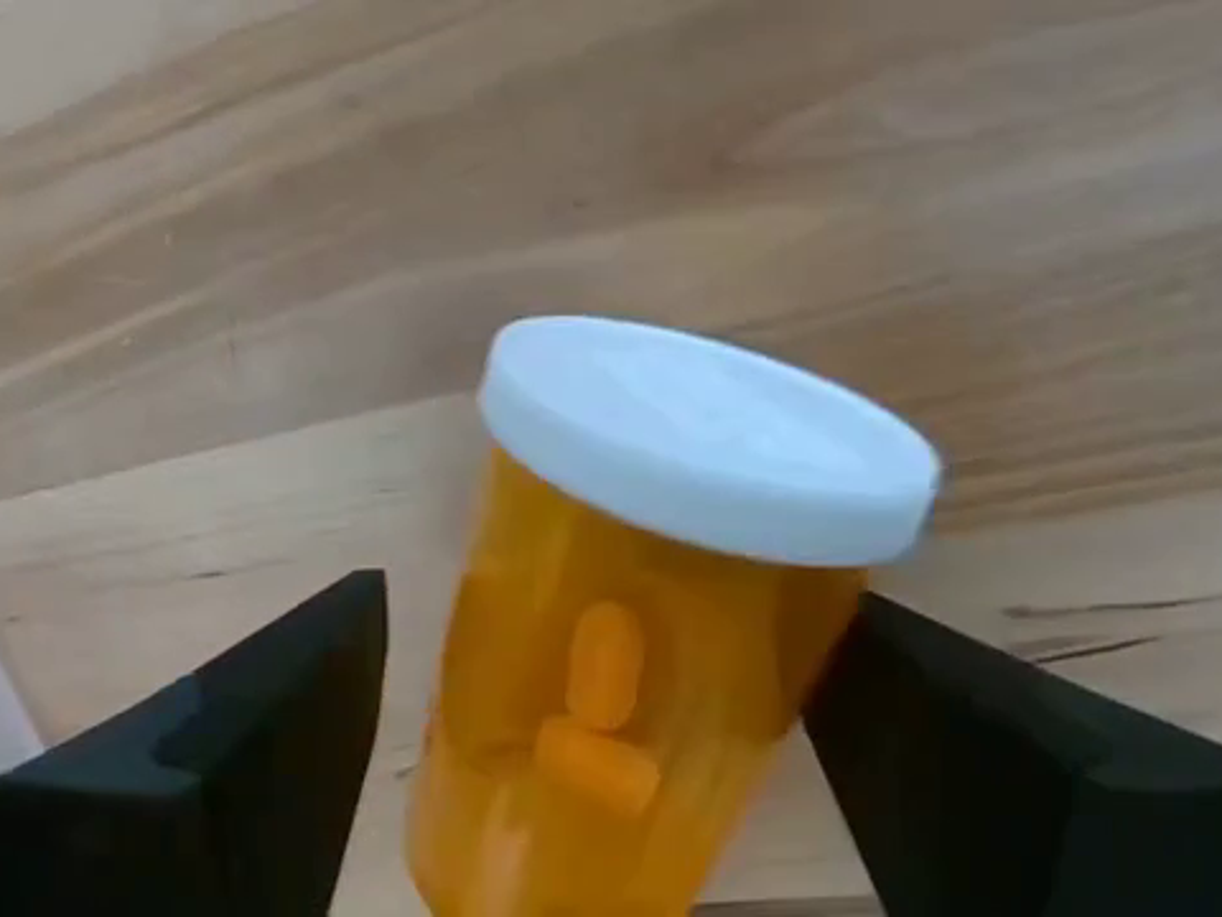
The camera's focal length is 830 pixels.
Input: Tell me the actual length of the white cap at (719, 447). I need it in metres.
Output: approximately 0.045 meters
